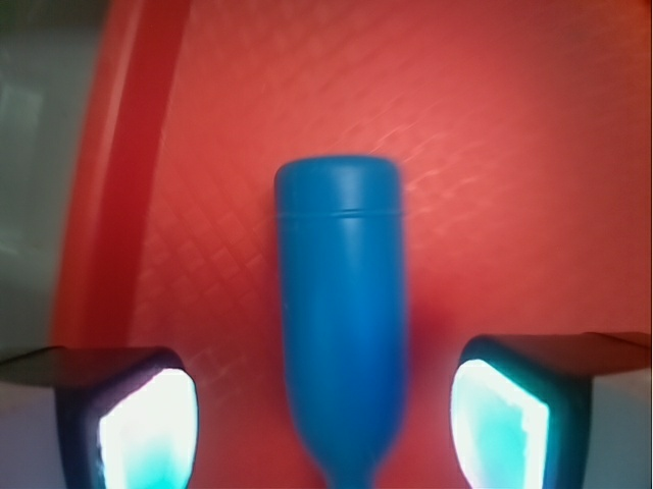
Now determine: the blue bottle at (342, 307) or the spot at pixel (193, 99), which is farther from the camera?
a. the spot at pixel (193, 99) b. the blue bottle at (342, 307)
a
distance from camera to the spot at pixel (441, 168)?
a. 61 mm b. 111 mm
b
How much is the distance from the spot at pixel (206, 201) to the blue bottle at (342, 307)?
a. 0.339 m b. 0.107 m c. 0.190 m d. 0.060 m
d
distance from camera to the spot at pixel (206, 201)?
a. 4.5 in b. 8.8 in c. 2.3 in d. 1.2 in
a
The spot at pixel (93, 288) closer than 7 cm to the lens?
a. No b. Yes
a
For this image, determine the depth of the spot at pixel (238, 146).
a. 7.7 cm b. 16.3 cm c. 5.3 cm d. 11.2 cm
d
